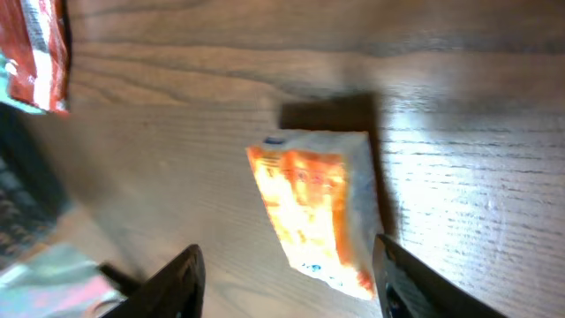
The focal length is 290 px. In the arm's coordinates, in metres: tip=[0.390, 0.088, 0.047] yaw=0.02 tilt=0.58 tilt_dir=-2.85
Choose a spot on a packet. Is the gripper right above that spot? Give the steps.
Packet: at (311, 164)
Spot straight below the gripper: (322, 206)
Offset right in the image ≈ -0.008 m
Offset up in the image ≈ 0.017 m
Image right, in the arm's axes = (cos(yaw), sin(yaw)) = (cos(0.02), sin(0.02)) = (1.000, 0.020)
Image up, in the arm's axes = (-sin(yaw), cos(yaw)) = (-0.020, 1.000)
Move = offset right · image right + offset up · image up = -0.008 · (1.000, 0.020) + 0.017 · (-0.020, 1.000) = (-0.008, 0.017) m
Goal = tip + move = (0.390, 0.088) + (-0.008, 0.017) = (0.382, 0.105) m
Distance to move = √((-0.008)² + 0.017²) = 0.019 m
Lined up (within 0.02 m)? 0.019 < 0.02, so yes
